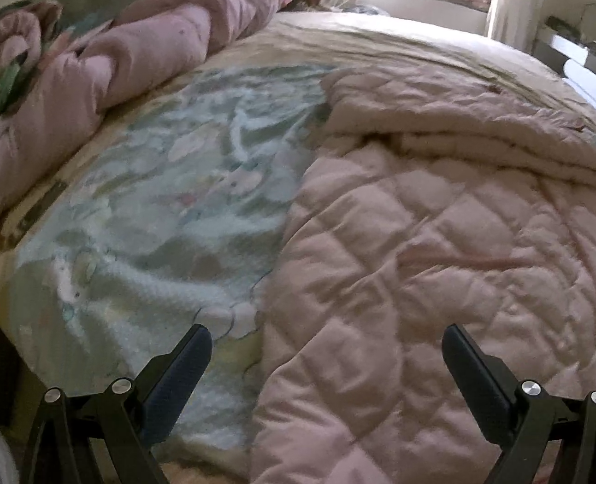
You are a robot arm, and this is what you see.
In this picture, how far from the camera is the spot at <506, 359>? 12.7cm.
Is the spot at <431, 167> or the spot at <480, 77> the nearer one? The spot at <431, 167>.
Tell me whether the spot at <273, 183> is closer to the camera than the spot at <169, 413>. Yes or no? No.
